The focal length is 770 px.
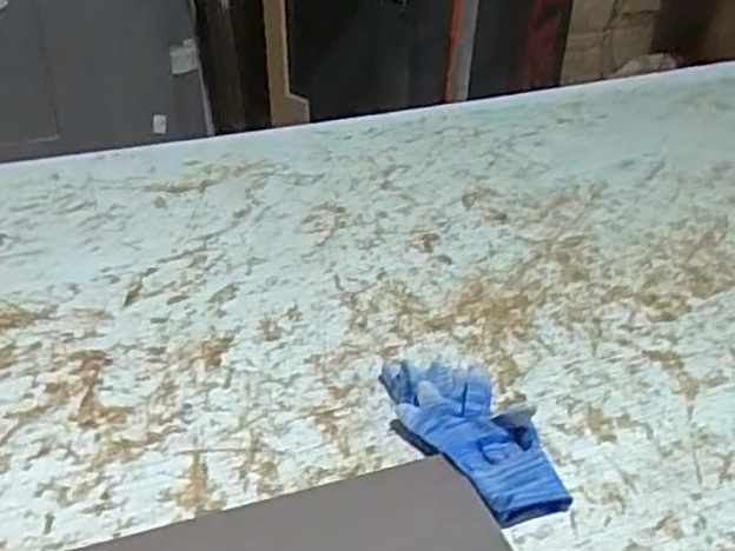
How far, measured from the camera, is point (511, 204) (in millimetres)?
1199

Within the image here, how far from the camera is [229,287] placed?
914 mm

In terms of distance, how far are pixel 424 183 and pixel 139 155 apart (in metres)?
0.49

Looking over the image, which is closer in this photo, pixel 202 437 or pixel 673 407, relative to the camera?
pixel 202 437

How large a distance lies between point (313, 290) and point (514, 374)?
0.27m

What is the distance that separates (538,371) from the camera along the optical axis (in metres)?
0.80

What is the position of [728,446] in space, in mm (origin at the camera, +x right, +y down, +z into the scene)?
(334, 158, 709)

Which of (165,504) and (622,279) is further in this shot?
(622,279)

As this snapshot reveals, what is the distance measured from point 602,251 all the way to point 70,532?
29.69 inches

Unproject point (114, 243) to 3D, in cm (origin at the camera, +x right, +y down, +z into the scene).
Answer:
(-33.2, -4.3, 100.8)

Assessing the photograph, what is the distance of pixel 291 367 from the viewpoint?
0.78 m

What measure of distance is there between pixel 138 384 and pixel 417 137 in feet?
2.86

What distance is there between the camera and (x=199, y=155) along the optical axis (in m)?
1.31

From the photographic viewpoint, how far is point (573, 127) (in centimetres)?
161.5

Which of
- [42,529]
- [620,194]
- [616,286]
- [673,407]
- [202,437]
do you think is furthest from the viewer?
[620,194]

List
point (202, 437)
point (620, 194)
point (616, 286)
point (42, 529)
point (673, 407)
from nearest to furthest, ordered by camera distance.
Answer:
point (42, 529), point (202, 437), point (673, 407), point (616, 286), point (620, 194)

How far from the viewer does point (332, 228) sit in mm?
1085

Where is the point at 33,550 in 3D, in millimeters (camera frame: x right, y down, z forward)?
(-249, 205, 571)

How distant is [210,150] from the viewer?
134.6cm

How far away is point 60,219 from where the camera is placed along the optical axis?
3.539 ft

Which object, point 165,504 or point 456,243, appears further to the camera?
point 456,243

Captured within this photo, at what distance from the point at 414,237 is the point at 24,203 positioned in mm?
575

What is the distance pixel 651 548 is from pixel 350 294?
444 millimetres
